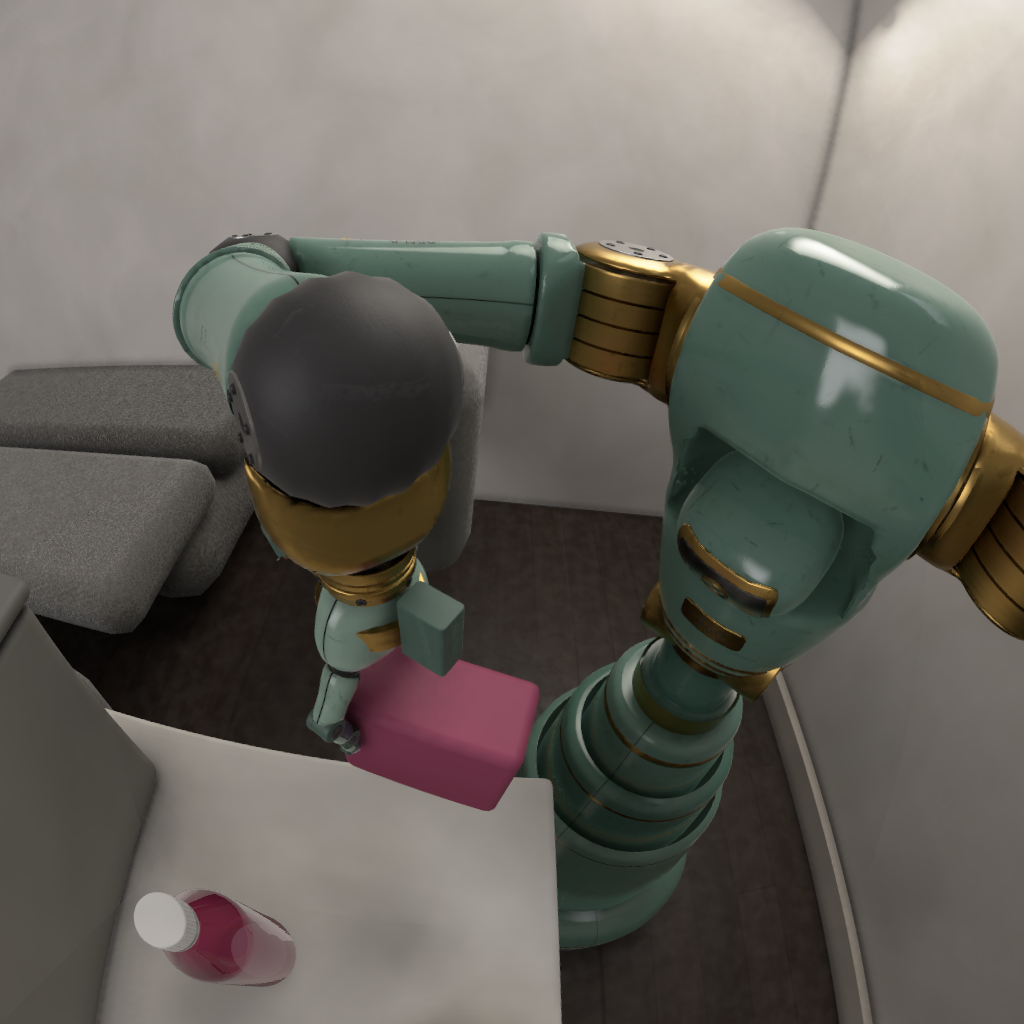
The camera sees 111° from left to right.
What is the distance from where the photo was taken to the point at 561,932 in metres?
0.719

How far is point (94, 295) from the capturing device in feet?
4.346

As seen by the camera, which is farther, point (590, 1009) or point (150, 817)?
point (590, 1009)

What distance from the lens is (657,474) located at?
1.836 m

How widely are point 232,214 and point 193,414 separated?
604 millimetres

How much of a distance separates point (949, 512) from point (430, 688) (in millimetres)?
290

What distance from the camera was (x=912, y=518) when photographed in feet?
0.723

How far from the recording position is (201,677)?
118.2cm

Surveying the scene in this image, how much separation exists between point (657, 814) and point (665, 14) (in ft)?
5.556

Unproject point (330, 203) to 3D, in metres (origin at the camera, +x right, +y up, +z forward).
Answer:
(-0.505, 0.858, 1.241)

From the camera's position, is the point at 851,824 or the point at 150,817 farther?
the point at 851,824

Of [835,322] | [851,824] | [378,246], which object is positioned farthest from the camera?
[851,824]

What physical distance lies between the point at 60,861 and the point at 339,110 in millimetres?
1569

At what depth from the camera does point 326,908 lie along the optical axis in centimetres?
30.2

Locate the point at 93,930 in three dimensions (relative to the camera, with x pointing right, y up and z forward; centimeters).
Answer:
(-30.1, -30.1, 20.7)

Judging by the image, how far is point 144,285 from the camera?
1.332 meters

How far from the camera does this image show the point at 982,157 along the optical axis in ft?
1.883

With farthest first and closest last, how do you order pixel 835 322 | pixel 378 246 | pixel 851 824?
1. pixel 851 824
2. pixel 378 246
3. pixel 835 322

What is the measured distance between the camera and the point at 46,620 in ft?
3.866

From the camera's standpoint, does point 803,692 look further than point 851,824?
Yes

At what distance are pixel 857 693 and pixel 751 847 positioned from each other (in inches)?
17.49

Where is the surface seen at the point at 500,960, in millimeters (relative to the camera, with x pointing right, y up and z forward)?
(-8, -328, 289)

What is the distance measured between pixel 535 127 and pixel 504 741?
1428mm
